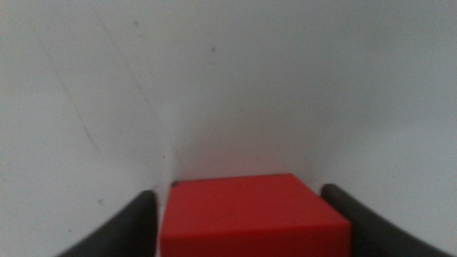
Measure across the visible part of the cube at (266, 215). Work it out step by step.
Actual size ≈ 5.4 cm
Edges: (164, 215), (341, 215)
Size in the image = 341 − 164 = 177 px
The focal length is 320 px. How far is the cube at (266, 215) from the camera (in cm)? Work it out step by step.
Depth = focal length × actual size ÷ size in the image = 320 × 5.4 ÷ 177 = 9.8 cm
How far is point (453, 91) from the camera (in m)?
0.147
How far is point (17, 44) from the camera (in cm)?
11.9
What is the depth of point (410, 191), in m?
0.147
